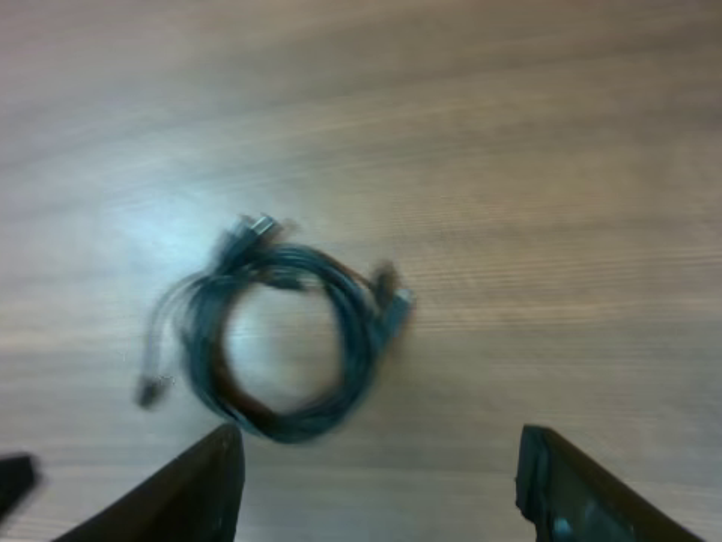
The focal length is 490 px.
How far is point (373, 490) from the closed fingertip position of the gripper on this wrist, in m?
0.22

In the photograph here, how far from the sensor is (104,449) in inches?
13.64

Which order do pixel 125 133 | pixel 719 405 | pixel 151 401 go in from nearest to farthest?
pixel 719 405, pixel 151 401, pixel 125 133

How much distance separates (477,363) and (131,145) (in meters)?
0.29

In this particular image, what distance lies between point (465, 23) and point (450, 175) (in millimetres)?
98

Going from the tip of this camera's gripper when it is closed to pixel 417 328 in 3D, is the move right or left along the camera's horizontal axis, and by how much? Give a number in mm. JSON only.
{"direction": "right", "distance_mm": 29}

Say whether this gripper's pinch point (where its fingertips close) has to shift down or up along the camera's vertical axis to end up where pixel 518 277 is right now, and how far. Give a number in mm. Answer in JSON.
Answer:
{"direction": "up", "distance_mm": 31}

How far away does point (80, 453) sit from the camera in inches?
13.84

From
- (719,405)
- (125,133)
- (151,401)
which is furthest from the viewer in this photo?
(125,133)

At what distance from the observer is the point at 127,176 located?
1.192ft

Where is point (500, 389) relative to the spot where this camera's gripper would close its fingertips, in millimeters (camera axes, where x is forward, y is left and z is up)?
(181, -75, -33)

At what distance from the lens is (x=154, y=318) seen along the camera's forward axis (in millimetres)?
345

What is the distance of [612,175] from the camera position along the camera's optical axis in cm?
26.8

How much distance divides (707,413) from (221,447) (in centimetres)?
26.4

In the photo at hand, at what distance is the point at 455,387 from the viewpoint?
0.28 metres

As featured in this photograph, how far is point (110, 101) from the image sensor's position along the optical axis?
0.37 m

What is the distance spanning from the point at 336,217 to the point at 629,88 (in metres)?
0.19

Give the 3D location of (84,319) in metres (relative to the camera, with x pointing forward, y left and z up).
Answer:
(0.361, 0.198, -0.035)

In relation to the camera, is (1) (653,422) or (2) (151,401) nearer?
(1) (653,422)

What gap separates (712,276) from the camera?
0.25 m

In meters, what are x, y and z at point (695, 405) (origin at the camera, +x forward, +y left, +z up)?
(0.246, -0.177, -0.071)

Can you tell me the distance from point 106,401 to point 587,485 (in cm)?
35.7

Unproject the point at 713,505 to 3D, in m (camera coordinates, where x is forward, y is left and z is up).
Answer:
(0.239, -0.182, -0.121)

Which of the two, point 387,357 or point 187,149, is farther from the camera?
point 187,149

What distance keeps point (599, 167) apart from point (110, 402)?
35.4 centimetres

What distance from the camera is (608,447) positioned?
0.26 metres

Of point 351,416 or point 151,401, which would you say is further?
point 151,401
